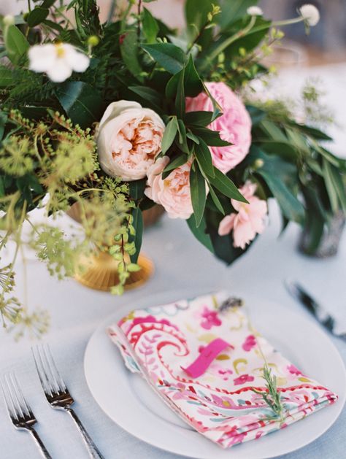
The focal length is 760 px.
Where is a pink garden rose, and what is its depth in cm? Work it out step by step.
Position in the image: (225, 124)
Endpoints: (212, 82), (238, 163)
Apparent span = √((238 − 212)² + (163 − 82)²) = 85 px
Physical span ≈ 9.7 cm
Distance from the camera = focal length × physical span / apparent span = 760 × 9.7 / 85 = 86.7 cm
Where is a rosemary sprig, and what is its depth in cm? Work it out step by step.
Position in the image: (271, 393)
Endpoints: (264, 363), (281, 422)
Apparent span = √((281 − 264)² + (422 − 363)²) = 61 px
Physical span ≈ 6.3 cm
Distance from the camera = focal length × physical span / apparent span = 760 × 6.3 / 61 = 78.5 cm
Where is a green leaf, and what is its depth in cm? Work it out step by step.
Position in the image: (197, 193)
Endpoints: (195, 163), (198, 225)
Apparent span = √((198 − 195)² + (225 − 163)²) = 62 px
Physical span ≈ 6.7 cm
Distance from the camera = focal length × physical span / apparent span = 760 × 6.7 / 62 = 82.1 cm
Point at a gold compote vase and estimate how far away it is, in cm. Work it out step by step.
Position in the image: (107, 265)
Endpoints: (79, 282), (163, 212)
Apparent span = √((163 − 79)² + (282 − 212)²) = 109 px
Physical span ≈ 14.6 cm
Distance from the camera = focal length × physical span / apparent span = 760 × 14.6 / 109 = 101.8 cm
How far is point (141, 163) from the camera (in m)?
0.81
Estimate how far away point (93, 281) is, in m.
1.02
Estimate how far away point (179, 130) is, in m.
0.81
